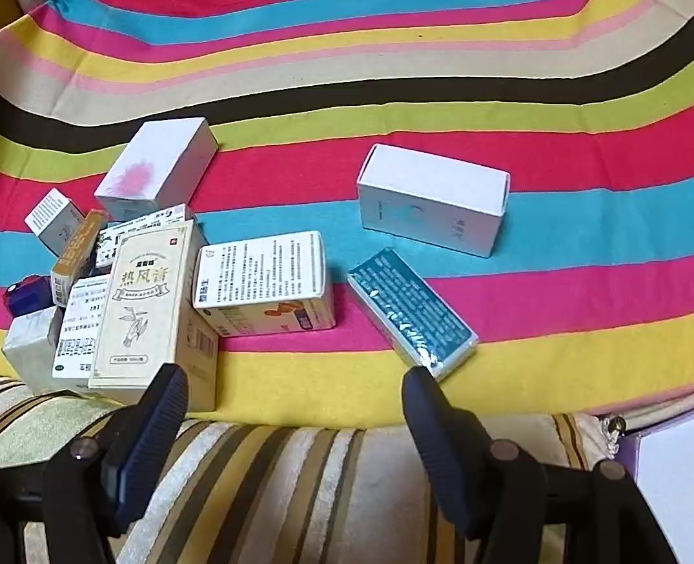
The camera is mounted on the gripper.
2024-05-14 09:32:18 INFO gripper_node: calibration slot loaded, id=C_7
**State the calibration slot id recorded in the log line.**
C_7

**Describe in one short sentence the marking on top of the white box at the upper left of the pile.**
It has a pink smudge on its white surface.

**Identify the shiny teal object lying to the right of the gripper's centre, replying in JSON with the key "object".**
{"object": "box"}

**Seen from the camera, which is farther off, pixel (99, 148) or the tall beige box at (145, 309)?**
I'd go with pixel (99, 148).

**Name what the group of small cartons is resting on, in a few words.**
a colourful striped cloth

**Now find how far the teal box at (410, 312) is from the white box at (432, 209). I need it in cm.**
roughly 6.1cm

**If I'm looking through this camera, how far away is the teal box at (410, 312) (cm)?**
Approximately 19.0cm.

